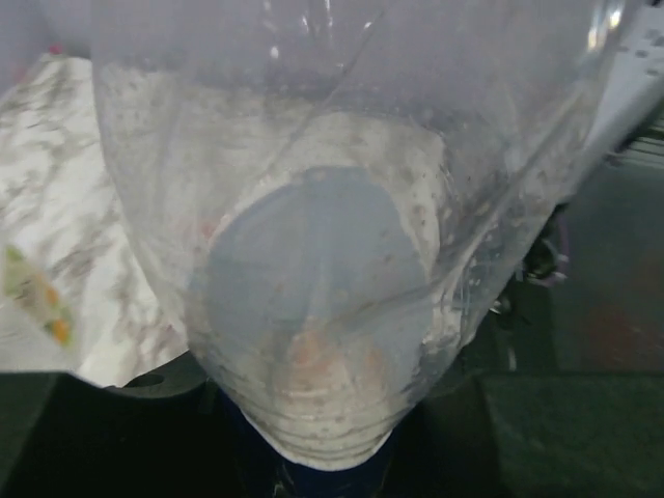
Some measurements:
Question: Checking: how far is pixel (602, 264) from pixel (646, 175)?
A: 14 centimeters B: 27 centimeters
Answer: B

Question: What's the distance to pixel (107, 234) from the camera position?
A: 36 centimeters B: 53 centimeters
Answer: B

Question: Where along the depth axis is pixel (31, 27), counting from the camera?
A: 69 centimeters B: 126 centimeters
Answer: A

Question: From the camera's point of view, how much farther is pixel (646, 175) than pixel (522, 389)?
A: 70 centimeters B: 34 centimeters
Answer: A

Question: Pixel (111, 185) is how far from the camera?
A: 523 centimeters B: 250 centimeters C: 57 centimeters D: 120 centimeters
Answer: C

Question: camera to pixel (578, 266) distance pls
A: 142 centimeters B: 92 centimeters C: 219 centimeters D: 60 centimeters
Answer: D

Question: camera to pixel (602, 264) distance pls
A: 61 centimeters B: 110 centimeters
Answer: A

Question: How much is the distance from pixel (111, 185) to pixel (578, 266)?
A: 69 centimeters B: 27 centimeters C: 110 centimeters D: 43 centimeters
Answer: A

